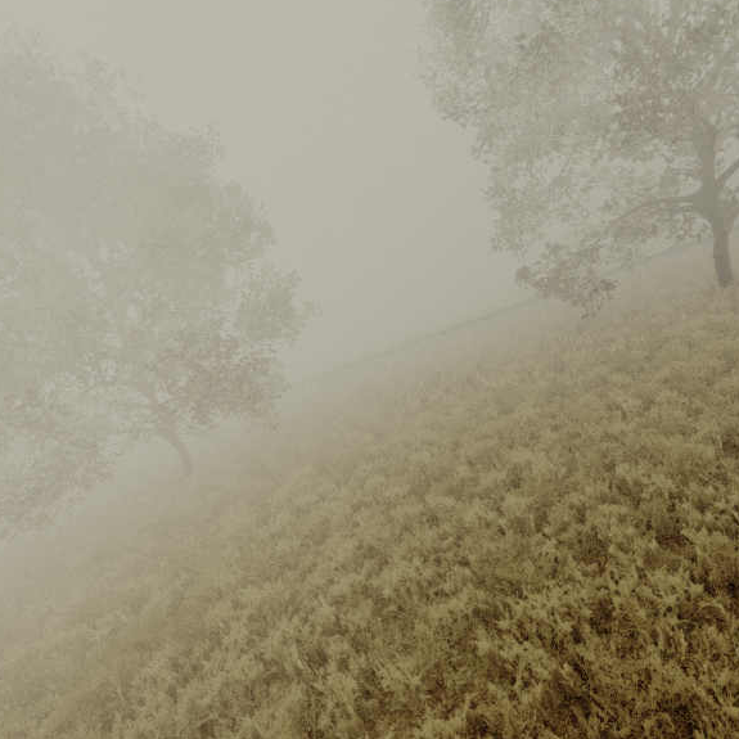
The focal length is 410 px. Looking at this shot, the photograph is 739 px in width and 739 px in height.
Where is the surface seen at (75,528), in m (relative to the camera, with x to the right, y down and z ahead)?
(-11.47, 6.25, 16.49)

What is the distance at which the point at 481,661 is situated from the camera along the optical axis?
437 cm

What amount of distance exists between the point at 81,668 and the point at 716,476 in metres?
10.5

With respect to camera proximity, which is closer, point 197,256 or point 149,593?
point 149,593

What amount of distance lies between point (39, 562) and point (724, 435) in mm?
18092

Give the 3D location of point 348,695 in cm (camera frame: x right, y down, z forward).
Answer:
(-20, 333, 417)

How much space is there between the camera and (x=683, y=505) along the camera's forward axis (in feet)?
16.2

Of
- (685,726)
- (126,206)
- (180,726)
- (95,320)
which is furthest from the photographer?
(126,206)

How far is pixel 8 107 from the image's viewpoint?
12.7m

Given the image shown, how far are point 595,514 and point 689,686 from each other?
9.13 ft

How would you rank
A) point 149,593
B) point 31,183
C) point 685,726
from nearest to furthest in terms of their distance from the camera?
point 685,726, point 149,593, point 31,183

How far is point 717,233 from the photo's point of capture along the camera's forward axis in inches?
524

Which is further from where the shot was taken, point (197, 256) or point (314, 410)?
point (314, 410)

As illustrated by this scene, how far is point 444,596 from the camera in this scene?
4.98m

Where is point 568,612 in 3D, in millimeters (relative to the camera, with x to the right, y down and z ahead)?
(2113, 2573, 4256)

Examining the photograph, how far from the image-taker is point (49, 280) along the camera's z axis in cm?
1745

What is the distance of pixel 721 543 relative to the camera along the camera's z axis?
394 centimetres

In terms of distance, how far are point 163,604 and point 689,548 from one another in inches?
329

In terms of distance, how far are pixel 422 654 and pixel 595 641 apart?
5.64 ft

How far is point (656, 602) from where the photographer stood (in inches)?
147

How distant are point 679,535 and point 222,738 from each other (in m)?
5.70

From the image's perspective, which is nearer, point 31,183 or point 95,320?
point 95,320

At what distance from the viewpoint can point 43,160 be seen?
50.8ft
